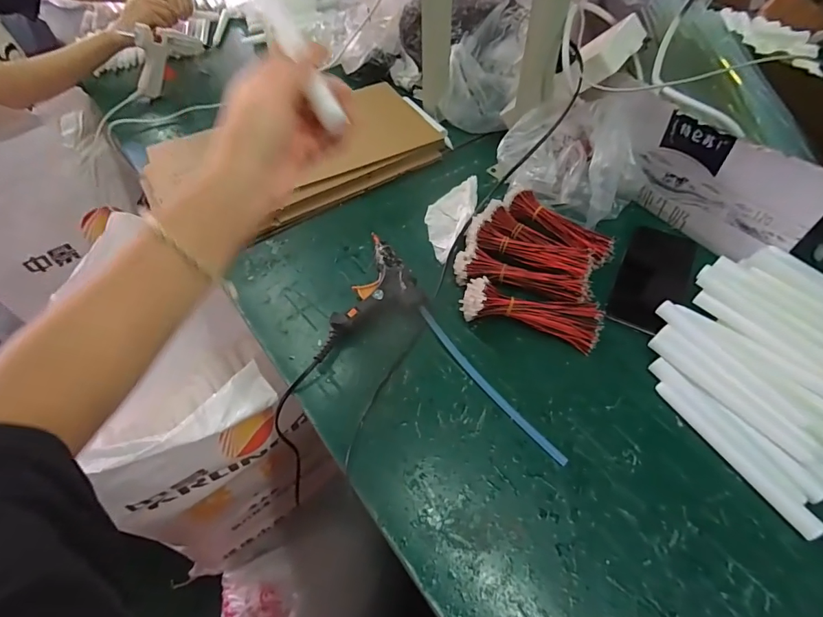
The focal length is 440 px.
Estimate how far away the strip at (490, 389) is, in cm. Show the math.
Opposite edges: (421, 313), (563, 466)
True size ≈ 20.4 cm
Apparent size = √((563 - 421)² + (466 - 313)²) = 209 px
Distance = focal length · true size / apparent size = 440 · 20.4 / 209 = 42.9 cm
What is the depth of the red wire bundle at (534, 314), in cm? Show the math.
Opposite edges: (463, 293), (600, 331)
True size ≈ 14.9 cm
Apparent size = √((600 - 463)² + (331 - 293)²) = 142 px
Distance = focal length · true size / apparent size = 440 · 14.9 / 142 = 46.2 cm
